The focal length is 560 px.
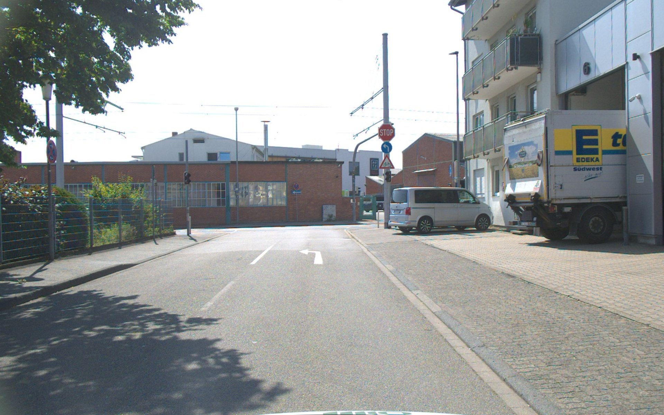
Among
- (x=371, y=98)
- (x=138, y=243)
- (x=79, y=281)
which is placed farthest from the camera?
(x=371, y=98)

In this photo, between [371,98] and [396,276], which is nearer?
[396,276]

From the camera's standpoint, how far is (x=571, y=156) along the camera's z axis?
15.6 meters

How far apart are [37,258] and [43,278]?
11.9 ft

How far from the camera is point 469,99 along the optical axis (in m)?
26.9

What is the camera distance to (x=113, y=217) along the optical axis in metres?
22.2

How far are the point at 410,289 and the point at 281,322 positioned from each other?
134 inches

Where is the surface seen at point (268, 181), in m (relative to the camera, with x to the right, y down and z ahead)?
(-5.97, -1.84, 48.41)

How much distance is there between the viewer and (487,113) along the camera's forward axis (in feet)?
89.5

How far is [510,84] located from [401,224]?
7346mm

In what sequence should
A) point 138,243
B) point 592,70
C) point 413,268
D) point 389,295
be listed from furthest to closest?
point 138,243 > point 592,70 > point 413,268 > point 389,295

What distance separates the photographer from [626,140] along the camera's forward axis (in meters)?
15.8

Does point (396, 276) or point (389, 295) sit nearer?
point (389, 295)

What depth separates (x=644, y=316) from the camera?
6.60 meters

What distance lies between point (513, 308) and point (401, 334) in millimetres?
1981

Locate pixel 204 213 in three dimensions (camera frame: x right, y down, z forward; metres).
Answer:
(-11.27, 0.73, 47.39)

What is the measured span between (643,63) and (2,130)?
50.9ft

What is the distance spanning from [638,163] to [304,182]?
35.9 m

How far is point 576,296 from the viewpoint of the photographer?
822 centimetres

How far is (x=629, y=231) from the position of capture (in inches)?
585

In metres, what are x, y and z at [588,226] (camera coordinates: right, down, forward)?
(7.07, 0.61, 15.75)

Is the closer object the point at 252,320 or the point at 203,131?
the point at 252,320

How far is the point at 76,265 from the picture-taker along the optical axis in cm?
1365
